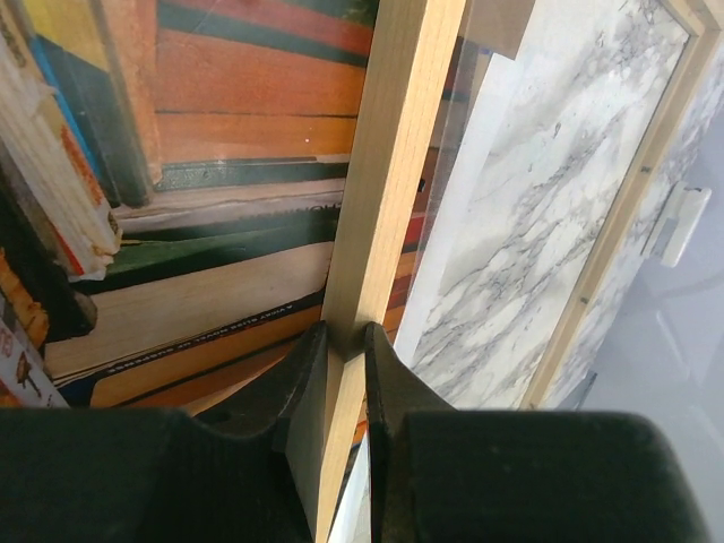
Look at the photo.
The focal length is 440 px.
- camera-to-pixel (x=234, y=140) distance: 0.100 m.
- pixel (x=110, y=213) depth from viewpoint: 0.088 m.
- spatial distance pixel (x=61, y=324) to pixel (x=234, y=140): 0.053 m.
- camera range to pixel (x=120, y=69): 0.078 m.
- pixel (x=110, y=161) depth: 0.084 m.
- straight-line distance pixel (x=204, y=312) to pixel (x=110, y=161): 0.046 m.
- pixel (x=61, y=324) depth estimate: 0.091 m.
